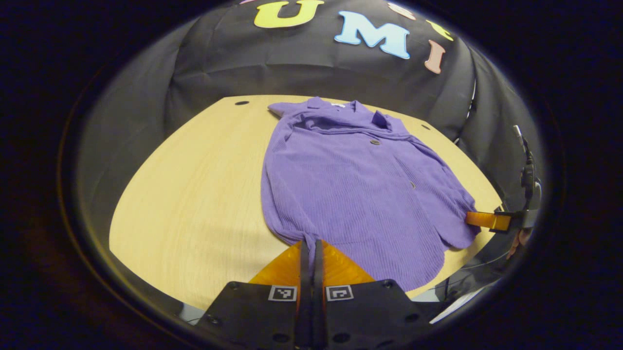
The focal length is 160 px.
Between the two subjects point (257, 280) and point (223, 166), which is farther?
point (223, 166)

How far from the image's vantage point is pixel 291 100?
0.550 meters

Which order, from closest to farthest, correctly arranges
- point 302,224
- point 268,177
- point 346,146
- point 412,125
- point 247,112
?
point 302,224
point 268,177
point 346,146
point 247,112
point 412,125

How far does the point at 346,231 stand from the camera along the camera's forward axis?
0.536 feet

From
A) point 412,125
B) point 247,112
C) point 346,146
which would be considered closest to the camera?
point 346,146

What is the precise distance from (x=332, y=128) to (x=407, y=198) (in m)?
0.241

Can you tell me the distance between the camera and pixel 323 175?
0.233 meters

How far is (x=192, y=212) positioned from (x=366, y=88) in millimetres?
823

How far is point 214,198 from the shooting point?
0.182 meters

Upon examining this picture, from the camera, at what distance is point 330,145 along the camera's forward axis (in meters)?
0.302

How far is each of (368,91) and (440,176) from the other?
0.593m

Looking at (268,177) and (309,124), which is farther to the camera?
(309,124)

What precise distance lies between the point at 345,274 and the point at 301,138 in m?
0.284

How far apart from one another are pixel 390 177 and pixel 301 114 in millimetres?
246

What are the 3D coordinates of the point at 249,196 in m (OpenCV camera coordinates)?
(-0.081, 0.028, 0.193)

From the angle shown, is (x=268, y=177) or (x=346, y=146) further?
(x=346, y=146)

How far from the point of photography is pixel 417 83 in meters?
0.539

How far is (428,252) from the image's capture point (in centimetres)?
13.7

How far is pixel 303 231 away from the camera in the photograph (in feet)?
0.511

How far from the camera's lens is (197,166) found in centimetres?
22.4

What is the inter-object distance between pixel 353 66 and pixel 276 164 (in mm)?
660

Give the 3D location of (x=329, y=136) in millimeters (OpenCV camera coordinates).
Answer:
(40, -103, 329)

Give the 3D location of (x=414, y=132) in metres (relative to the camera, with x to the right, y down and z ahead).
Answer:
(0.402, -0.202, 0.486)
